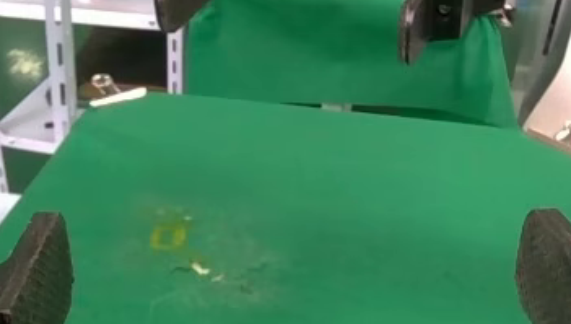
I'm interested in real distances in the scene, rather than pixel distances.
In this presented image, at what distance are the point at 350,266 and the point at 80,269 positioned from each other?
0.781ft

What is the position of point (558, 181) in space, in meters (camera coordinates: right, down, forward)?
(0.296, 0.022, 0.787)

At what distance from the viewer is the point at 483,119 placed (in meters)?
1.31

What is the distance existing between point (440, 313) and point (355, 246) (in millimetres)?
103

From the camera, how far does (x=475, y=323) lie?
0.59 meters

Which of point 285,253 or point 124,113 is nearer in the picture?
point 285,253

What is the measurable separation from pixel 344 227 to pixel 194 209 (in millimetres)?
146

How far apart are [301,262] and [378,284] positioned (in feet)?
0.23

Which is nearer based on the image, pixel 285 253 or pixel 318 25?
pixel 285 253

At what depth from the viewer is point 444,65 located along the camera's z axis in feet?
4.54

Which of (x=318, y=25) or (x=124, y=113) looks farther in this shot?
(x=318, y=25)

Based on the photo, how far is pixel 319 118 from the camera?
0.87 meters

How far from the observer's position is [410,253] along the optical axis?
663mm

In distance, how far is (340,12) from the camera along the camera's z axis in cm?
136.5

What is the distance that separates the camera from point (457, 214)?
2.364ft

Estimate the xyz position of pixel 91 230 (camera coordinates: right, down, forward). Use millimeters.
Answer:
(-180, 64, 648)

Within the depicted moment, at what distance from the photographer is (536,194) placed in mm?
763

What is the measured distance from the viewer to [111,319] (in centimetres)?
55.4

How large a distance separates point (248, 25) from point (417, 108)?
376 millimetres

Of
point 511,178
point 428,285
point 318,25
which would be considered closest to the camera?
point 428,285

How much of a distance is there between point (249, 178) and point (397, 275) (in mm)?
196

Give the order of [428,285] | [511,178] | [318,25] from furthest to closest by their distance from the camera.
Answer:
[318,25]
[511,178]
[428,285]

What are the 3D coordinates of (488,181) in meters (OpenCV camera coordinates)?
(0.218, 0.022, 0.776)
